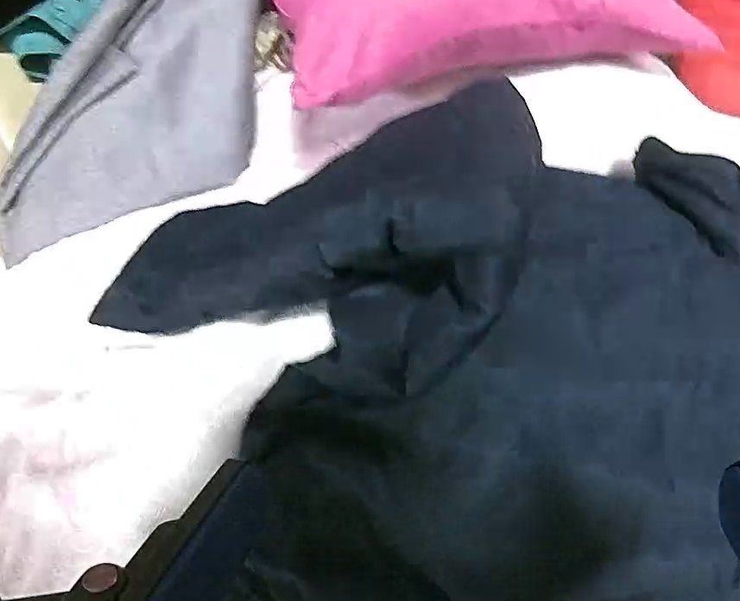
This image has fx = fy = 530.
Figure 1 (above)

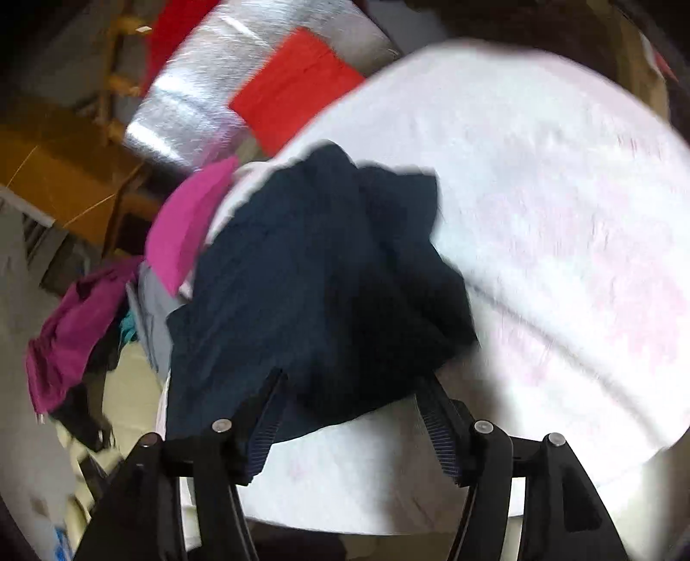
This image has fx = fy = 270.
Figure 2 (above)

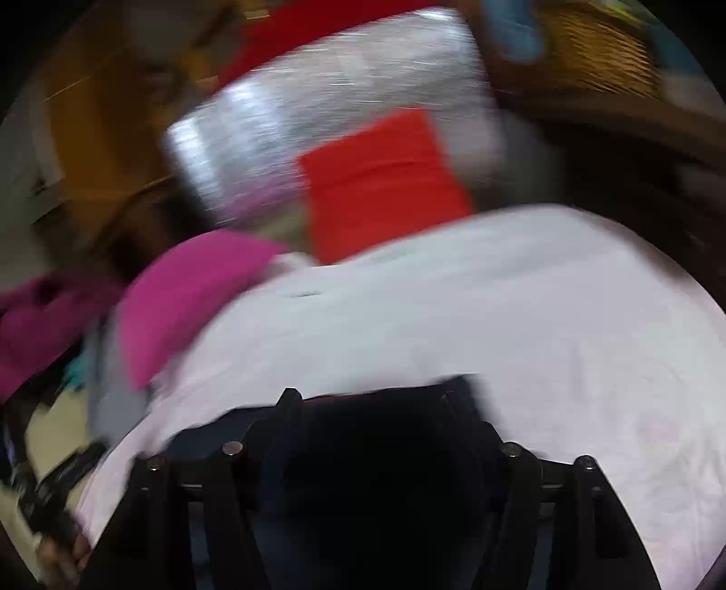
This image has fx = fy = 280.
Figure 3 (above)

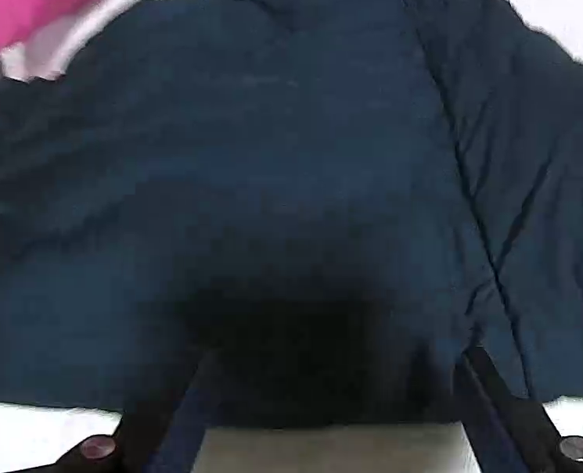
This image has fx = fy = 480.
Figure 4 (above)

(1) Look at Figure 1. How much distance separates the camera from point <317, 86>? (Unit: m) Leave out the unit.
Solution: 0.361
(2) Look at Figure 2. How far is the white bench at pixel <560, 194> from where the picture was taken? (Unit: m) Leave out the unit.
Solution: 0.129
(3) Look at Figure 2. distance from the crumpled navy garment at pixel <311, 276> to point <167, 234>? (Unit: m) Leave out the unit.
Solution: 0.582
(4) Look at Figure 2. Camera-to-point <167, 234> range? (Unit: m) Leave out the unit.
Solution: 0.561
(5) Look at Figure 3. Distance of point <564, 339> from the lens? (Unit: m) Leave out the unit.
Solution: 0.216
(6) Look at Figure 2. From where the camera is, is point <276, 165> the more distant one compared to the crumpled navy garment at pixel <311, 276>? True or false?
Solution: true
